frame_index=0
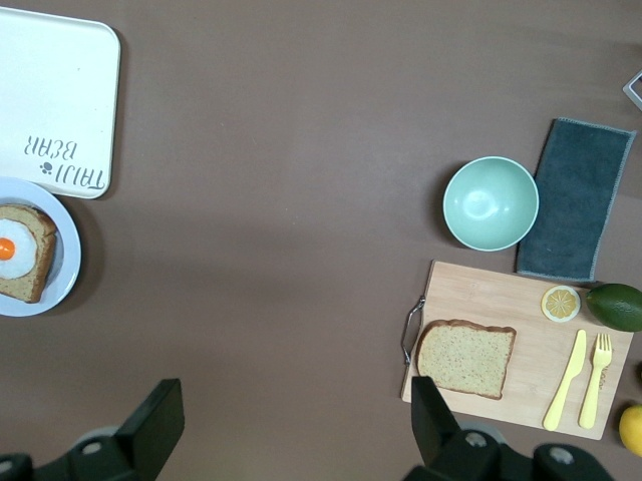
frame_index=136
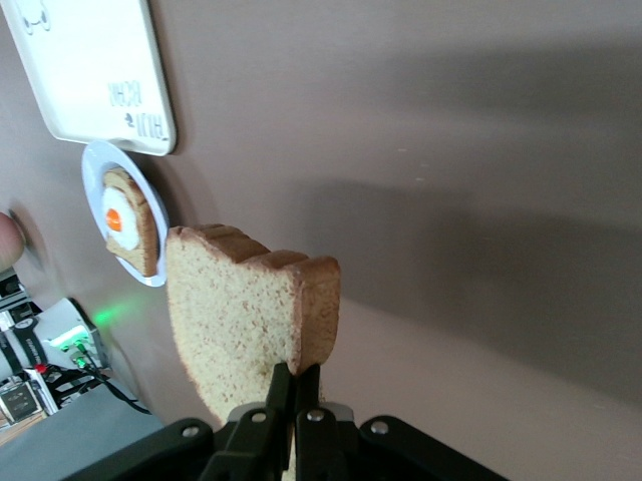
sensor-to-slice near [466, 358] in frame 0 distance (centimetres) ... 61.2
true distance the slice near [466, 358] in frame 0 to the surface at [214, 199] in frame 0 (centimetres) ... 47.0
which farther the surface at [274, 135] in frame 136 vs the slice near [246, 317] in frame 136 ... surface at [274, 135] in frame 136
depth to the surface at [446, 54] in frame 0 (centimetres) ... 56.4
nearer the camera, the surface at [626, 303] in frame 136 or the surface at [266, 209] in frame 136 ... surface at [626, 303] in frame 136
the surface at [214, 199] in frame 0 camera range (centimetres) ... 60.6
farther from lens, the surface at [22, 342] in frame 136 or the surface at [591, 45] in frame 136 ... surface at [22, 342] in frame 136
